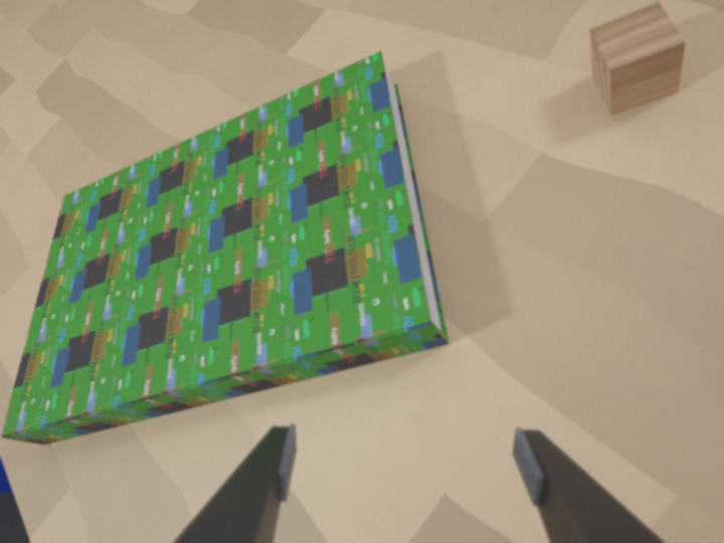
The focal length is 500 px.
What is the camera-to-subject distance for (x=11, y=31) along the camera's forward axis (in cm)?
64.8

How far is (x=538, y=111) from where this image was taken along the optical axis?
24.9 cm

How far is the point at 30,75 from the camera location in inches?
21.76

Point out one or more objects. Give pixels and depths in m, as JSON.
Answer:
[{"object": "block", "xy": [637, 58], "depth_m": 0.206}, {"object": "book", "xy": [233, 264], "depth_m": 0.254}]

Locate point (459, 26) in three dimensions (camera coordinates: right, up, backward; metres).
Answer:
(0.058, 0.147, -0.300)

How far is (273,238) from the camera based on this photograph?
25.0cm

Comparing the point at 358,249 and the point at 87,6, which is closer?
the point at 358,249

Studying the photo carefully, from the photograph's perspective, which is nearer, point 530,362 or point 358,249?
point 530,362

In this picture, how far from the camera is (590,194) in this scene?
218 mm

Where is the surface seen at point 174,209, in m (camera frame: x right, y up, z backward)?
(-0.111, 0.036, -0.294)

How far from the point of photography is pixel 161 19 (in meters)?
0.476

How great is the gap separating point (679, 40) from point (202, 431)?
0.274 m

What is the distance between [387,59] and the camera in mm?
314

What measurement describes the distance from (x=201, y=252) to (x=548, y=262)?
175 mm

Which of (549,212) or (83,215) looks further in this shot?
(83,215)

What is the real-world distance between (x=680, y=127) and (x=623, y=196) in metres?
0.040

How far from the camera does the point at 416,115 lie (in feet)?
0.927

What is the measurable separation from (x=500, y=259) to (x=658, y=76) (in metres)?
0.102
